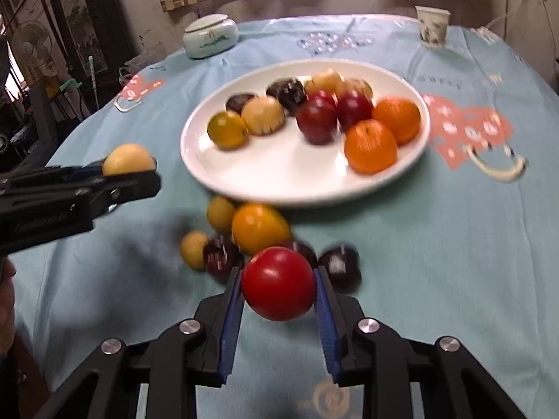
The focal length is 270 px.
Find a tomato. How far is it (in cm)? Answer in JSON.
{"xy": [278, 283], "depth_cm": 10.1}
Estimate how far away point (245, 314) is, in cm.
16.9
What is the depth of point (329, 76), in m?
0.281
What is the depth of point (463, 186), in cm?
20.1
